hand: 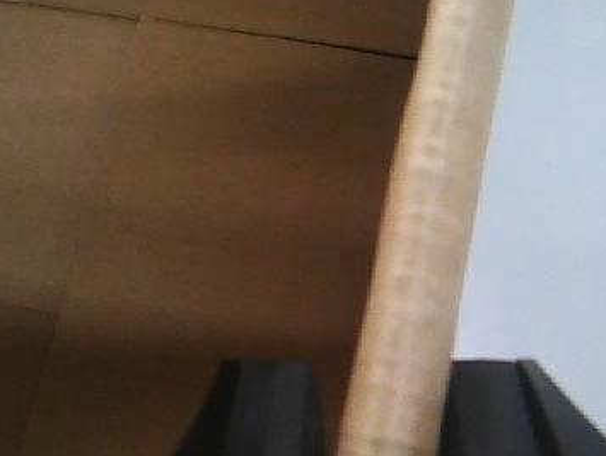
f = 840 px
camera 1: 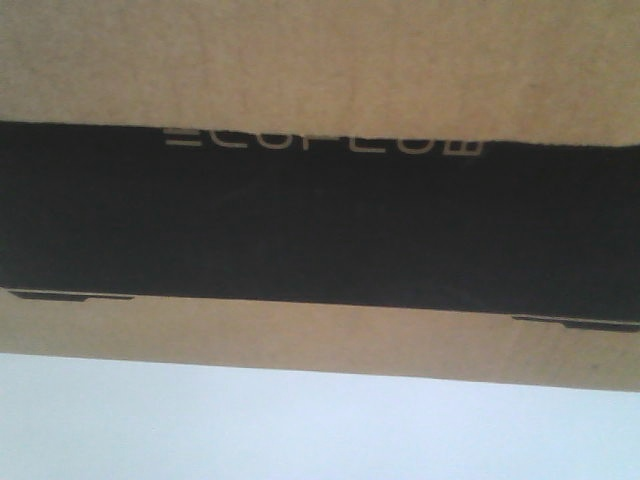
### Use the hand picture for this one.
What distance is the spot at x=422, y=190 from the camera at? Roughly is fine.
Along the camera's viewing axis, the spot at x=422, y=190 is 11 cm out.

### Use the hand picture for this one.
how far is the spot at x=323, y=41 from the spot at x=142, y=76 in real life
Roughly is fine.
Measured point to point, the spot at x=142, y=76 and the spot at x=323, y=41 are 8 cm apart.

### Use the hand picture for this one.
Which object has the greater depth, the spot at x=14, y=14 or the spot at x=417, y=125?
Seen from the camera, of the spot at x=14, y=14 and the spot at x=417, y=125 the further one is the spot at x=14, y=14.

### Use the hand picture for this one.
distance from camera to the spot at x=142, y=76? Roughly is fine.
The camera is separated from the spot at x=142, y=76 by 35 cm.

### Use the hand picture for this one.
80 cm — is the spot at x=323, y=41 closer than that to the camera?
yes

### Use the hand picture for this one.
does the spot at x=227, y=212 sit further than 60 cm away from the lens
no

